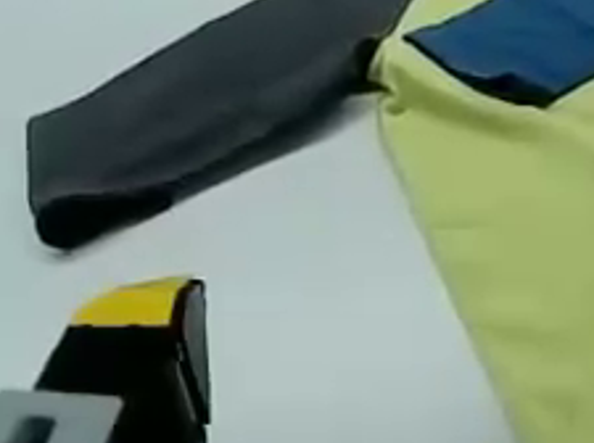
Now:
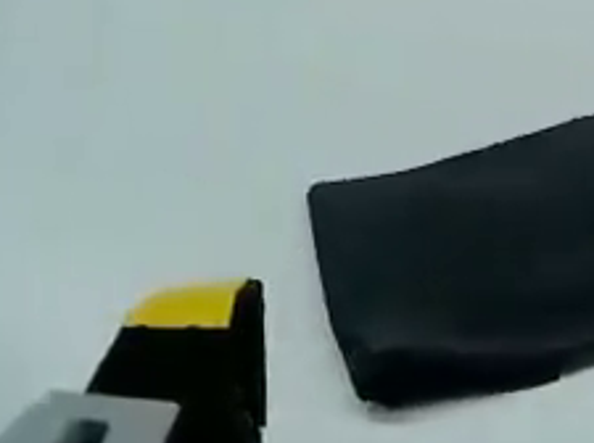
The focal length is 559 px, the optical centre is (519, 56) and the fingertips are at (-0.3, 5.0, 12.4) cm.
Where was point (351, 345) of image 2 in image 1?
[37, 213]
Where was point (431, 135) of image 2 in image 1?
[119, 59]
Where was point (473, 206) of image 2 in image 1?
[128, 101]
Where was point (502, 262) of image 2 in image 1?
[139, 131]
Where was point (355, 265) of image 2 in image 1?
[46, 162]
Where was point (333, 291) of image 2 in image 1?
[32, 184]
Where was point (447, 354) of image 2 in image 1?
[89, 199]
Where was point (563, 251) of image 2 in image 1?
[182, 113]
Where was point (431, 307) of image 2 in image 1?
[87, 173]
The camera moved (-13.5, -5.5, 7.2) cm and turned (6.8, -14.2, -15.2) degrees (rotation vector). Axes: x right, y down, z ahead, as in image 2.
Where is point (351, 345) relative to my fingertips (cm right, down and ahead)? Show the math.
Same point in image 1: (37, 213)
Lens distortion: too large to triangulate
Estimated depth ≈ 16.1 cm
Right of the camera ≈ -5.5 cm
Down from the camera ≈ 9.6 cm
From the fingertips = (right, down, depth) - fingertips = (-5.5, 9.6, 16.1) - (-0.3, 5.0, 12.4) = (-5.2, 4.6, 3.7) cm
Between the fingers? no
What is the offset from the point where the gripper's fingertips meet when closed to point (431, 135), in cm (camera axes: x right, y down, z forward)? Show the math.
Same point in image 1: (119, 59)
Lens distortion: too large to triangulate
Estimated depth ≈ 26.8 cm
Right of the camera = (x - centre x) · depth / focal length = (431 - 519) · 26.8 / 559 = -4.2 cm
Down from the camera = (y - centre y) · depth / focal length = (135 - 56) · 26.8 / 559 = 3.8 cm
From the fingertips = (right, down, depth) - fingertips = (-4.2, 3.8, 26.8) - (-0.3, 5.0, 12.4) = (-3.9, -1.2, 14.4) cm
Between the fingers? no
